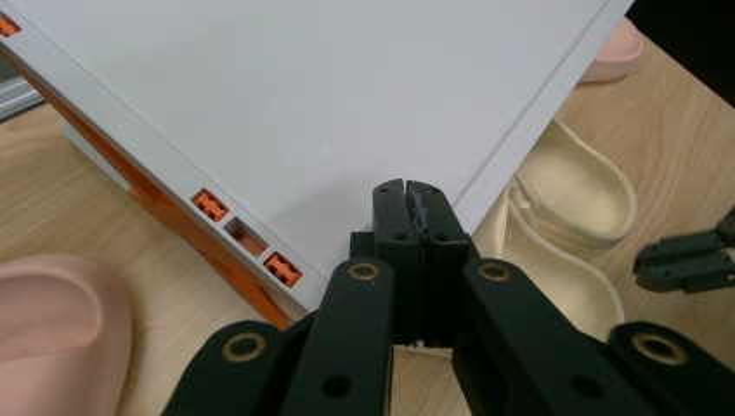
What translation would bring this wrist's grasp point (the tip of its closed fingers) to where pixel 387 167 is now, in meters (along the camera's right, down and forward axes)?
(-0.004, -0.015, 0.006)

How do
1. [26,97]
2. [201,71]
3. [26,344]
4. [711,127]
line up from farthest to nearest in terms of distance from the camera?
[711,127] → [26,97] → [26,344] → [201,71]

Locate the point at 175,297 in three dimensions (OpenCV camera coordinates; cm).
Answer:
(-12.7, 5.9, 24.9)

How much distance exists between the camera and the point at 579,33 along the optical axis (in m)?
0.158

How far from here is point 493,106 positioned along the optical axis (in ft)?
0.440

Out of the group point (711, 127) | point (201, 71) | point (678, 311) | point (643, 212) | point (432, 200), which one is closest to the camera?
point (432, 200)

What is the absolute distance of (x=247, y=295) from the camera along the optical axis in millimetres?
234

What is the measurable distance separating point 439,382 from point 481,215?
190 mm

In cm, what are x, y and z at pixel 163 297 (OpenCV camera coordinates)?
(-13.5, 5.9, 24.7)

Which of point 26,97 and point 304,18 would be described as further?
point 26,97

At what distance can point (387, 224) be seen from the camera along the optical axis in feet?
0.268

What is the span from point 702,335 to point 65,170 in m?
0.521

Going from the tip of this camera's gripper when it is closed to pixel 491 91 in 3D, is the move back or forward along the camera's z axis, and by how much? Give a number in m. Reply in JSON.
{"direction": "forward", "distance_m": 0.025}

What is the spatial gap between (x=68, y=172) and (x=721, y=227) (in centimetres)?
41.6

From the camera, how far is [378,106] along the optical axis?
125 mm

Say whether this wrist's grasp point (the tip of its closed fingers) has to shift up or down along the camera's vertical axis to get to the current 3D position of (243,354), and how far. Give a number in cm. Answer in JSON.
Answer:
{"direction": "down", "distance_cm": 2.0}

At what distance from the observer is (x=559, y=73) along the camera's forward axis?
14.6 centimetres

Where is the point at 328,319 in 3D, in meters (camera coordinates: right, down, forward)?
(-0.006, 0.018, 0.060)

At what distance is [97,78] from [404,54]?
9.8 centimetres

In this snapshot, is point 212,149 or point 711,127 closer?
point 212,149

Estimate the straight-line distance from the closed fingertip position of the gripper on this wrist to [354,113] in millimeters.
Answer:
37

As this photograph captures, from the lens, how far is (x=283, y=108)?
11.8 cm

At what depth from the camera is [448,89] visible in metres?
0.133

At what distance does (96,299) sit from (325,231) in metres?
0.175

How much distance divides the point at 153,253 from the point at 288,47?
197 millimetres

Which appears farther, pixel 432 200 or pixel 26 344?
pixel 26 344

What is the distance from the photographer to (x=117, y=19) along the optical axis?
118 millimetres
